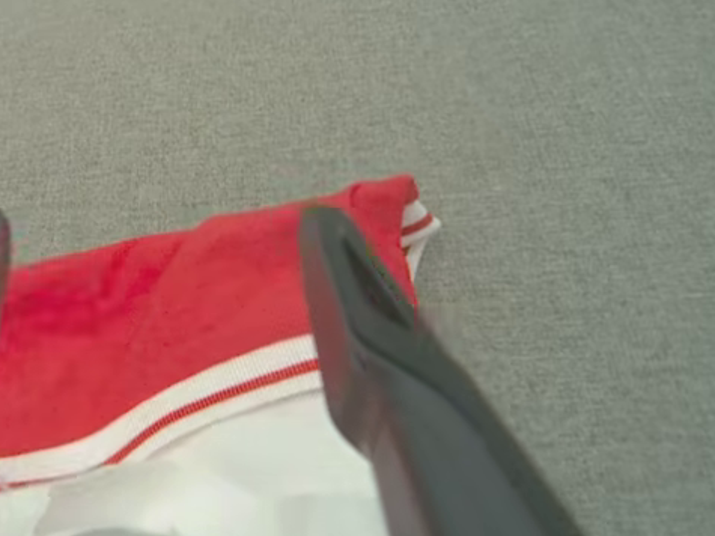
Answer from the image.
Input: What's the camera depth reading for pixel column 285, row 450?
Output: Roughly 19.3 cm.
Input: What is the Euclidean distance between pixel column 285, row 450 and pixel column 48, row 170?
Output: Roughly 16.0 cm.
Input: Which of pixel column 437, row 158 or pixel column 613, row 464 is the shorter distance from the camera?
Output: Pixel column 613, row 464.
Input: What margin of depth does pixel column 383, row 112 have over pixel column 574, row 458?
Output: Roughly 7.4 cm.
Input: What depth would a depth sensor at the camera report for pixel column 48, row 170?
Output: Roughly 28.3 cm.
